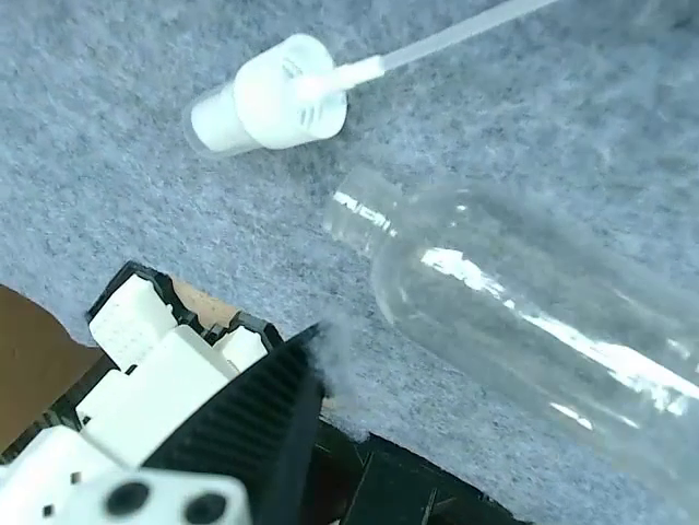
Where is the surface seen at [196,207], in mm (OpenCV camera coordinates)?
(-54, -19, 175)

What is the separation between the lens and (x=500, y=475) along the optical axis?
0.205m

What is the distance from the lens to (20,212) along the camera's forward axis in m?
0.229

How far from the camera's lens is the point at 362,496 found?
8.88 inches

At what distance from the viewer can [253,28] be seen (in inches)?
4.80

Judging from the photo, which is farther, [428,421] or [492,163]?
[428,421]

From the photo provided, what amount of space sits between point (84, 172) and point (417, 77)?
14.0cm

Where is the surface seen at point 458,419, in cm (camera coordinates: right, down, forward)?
(4.3, 6.1, 19.3)

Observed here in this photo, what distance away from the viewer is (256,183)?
15.5cm

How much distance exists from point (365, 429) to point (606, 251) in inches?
5.66

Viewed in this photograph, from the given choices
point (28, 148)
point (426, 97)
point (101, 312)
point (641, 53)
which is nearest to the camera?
point (641, 53)

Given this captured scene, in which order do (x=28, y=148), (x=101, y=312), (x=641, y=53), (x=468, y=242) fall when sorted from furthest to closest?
(x=101, y=312), (x=28, y=148), (x=468, y=242), (x=641, y=53)

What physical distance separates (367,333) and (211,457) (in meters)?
0.100

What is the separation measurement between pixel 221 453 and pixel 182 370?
4.20 inches

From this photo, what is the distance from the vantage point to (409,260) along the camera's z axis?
0.487 feet

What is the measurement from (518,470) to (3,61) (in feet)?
0.791

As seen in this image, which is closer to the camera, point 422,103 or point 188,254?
point 422,103

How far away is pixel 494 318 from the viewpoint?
148mm

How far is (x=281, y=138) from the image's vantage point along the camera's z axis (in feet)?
0.381

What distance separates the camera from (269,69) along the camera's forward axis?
10.9 cm

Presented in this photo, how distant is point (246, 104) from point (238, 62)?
0.024m

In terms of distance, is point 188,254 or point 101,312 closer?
point 188,254

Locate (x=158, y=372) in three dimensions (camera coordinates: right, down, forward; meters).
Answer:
(-0.072, 0.042, 0.187)
